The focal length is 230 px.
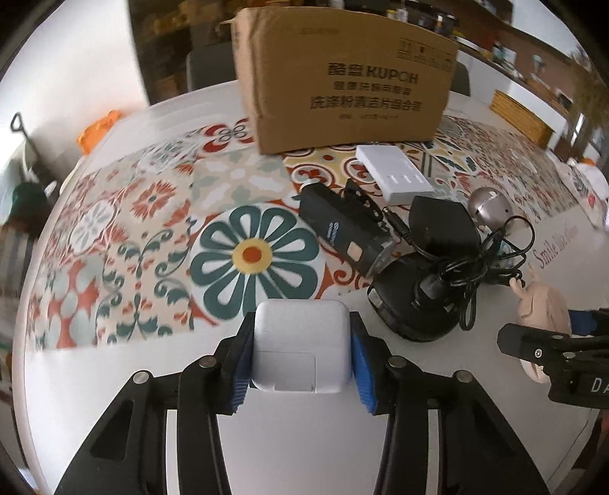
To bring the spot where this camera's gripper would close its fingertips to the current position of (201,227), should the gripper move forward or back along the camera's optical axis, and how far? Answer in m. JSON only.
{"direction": "forward", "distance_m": 0.039}

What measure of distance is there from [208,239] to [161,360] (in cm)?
9.2

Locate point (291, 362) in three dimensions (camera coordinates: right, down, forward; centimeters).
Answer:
(-0.4, 4.3, 9.0)

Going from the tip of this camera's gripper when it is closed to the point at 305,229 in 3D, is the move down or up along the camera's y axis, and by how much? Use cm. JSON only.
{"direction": "up", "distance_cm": 5.6}

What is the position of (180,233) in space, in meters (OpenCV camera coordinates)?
(-0.096, -0.020, 0.167)

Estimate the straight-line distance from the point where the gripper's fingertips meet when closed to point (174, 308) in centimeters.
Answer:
8.3

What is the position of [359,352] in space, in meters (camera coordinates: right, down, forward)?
(0.023, 0.037, 0.086)

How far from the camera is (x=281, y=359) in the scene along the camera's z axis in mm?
91

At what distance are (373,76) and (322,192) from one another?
0.14 metres

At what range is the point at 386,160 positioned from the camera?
0.19m

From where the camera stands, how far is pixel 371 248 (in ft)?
0.42

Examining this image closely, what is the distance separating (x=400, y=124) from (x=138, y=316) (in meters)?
0.31

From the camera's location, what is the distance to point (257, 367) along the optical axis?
0.294 ft

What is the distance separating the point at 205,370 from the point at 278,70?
20.8 centimetres

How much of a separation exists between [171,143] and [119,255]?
191mm

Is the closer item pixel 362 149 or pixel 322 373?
pixel 322 373

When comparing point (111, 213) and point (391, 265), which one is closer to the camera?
point (391, 265)

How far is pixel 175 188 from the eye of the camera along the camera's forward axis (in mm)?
199

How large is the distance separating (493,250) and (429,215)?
0.169 ft

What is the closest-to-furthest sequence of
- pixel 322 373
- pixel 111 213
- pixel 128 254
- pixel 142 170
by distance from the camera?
1. pixel 322 373
2. pixel 128 254
3. pixel 111 213
4. pixel 142 170

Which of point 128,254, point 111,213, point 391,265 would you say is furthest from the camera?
point 111,213

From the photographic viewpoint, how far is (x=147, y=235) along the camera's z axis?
0.17 meters

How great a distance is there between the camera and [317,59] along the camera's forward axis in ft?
0.47

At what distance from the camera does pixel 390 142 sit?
0.24m

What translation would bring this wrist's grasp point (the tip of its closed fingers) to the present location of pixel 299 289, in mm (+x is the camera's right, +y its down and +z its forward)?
(-1, -16, 11)

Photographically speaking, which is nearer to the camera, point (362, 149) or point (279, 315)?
point (279, 315)

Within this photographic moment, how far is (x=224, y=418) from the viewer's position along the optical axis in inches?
3.90
